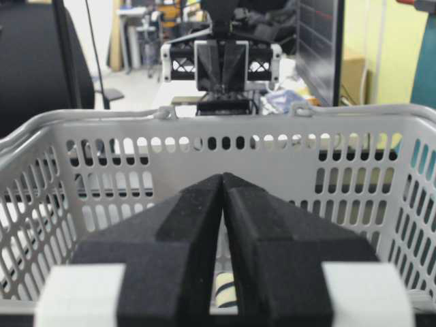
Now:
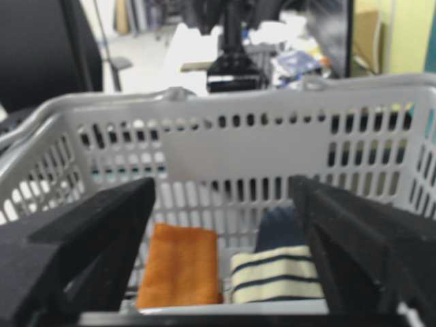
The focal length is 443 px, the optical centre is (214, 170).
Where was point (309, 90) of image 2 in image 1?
[298, 115]
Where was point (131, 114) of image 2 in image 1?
[121, 131]
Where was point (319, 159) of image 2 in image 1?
[307, 185]
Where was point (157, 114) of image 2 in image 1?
[146, 133]
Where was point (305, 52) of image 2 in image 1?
[294, 92]
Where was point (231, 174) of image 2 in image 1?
hidden
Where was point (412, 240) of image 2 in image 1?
on the gripper
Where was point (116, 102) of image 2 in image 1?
[105, 119]
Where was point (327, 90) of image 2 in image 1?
[316, 116]
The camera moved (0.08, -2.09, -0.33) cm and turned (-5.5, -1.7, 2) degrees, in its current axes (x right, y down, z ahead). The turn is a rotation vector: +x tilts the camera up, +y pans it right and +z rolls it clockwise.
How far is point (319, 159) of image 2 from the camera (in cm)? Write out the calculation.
Match in image 1: (307, 185)
Lens distortion: small
Corrected for the turn = (307, 185) rotated by (5.5, 1.7, -2) degrees = (321, 139)
Shift in y = 139 - 159 = -20 px
Pixels from centre = 139 - 170 = -31 px
Depth = (focal length · move down - pixels from centre · move ahead) / shift = (443 · (-2.09) - (-31) · (-0.33)) / (-20) = (-925.87 - 10.23) / (-20) = -936.1 / (-20) = 46.8 cm
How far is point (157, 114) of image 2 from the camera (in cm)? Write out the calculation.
Match in image 1: (146, 133)
Lens distortion: small
Corrected for the turn = (146, 133) rotated by (5.5, 1.7, -2) degrees = (157, 92)
Shift in y = 92 - 114 = -22 px
Pixels from centre = 92 - 170 = -78 px
Depth = (focal length · move down - pixels from centre · move ahead) / shift = (443 · (-2.09) - (-78) · (-0.33)) / (-22) = (-925.87 - 25.74) / (-22) = -951.61 / (-22) = 43.3 cm
